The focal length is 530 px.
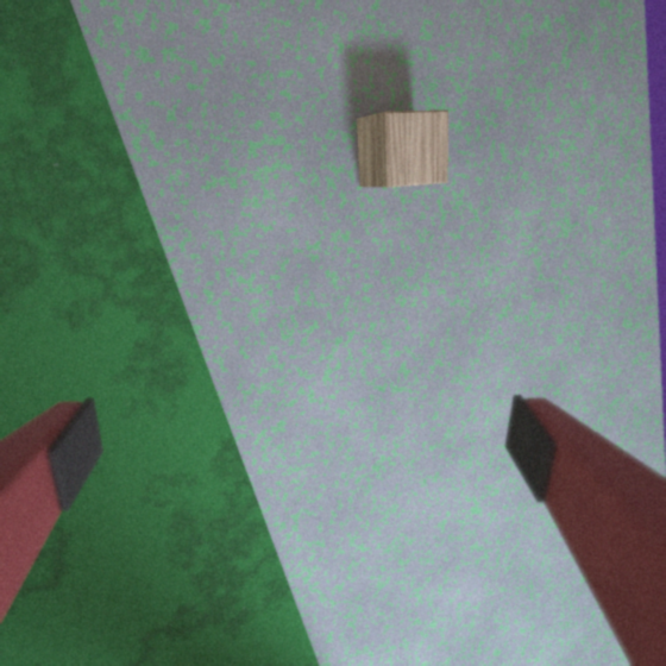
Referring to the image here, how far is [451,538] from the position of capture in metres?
0.39

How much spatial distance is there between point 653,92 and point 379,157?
124.5 cm

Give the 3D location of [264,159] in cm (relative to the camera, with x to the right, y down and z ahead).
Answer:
(-3.5, -8.9, 27.5)

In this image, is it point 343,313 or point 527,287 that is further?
point 527,287

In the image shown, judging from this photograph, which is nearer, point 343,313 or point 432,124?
point 432,124

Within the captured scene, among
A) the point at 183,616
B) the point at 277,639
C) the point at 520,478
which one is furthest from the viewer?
the point at 520,478

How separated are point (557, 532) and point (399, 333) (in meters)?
0.24

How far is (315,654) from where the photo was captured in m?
0.37

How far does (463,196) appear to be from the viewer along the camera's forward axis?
323 millimetres

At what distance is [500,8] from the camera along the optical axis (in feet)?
0.99

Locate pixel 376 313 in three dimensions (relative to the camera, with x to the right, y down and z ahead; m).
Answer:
(0.026, -0.012, 0.322)

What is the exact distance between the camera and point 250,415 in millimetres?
309

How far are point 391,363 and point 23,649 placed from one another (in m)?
0.26

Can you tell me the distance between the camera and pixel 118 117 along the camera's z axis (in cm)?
24.6

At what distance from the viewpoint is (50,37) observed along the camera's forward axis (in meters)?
0.23

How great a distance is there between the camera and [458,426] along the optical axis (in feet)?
1.21

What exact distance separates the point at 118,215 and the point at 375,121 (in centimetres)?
13.4

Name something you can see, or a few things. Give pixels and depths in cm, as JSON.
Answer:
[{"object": "block", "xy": [403, 149], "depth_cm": 26.3}]
